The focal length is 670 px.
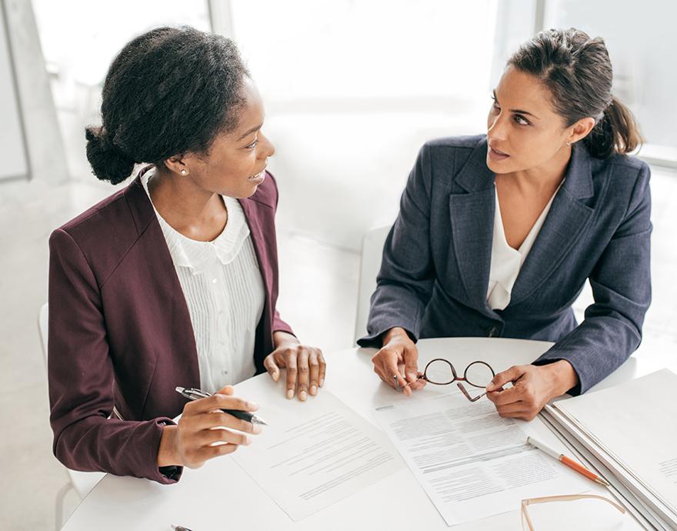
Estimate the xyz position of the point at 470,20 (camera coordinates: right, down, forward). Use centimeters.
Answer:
(61, -113, 306)

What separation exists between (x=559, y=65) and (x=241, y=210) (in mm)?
722

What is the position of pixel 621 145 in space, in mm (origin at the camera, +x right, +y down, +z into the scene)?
(651, -275, 1527)

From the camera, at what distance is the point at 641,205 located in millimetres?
1474

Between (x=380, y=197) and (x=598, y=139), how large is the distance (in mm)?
2136

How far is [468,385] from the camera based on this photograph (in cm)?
125

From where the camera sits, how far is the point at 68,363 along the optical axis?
1118 millimetres

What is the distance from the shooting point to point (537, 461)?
1.06m

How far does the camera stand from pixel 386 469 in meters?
1.03

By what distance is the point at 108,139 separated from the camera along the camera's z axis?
1.20 m

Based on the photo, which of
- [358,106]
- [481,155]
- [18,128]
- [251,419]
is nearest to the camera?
[251,419]

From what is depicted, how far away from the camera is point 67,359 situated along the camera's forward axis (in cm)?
112

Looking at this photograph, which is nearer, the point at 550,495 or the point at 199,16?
the point at 550,495

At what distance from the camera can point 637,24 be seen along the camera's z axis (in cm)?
262

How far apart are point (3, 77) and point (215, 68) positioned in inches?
150

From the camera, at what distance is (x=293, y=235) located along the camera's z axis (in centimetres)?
397

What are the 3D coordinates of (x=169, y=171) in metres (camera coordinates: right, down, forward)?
(-0.32, -0.18, 1.27)

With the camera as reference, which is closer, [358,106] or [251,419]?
[251,419]

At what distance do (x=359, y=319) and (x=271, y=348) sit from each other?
409 mm

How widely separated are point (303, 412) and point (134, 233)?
1.45ft

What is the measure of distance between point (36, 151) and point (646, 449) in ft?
14.6

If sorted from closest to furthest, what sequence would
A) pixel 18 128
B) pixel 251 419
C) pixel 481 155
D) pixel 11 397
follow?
pixel 251 419
pixel 481 155
pixel 11 397
pixel 18 128

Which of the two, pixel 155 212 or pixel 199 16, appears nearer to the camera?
pixel 155 212
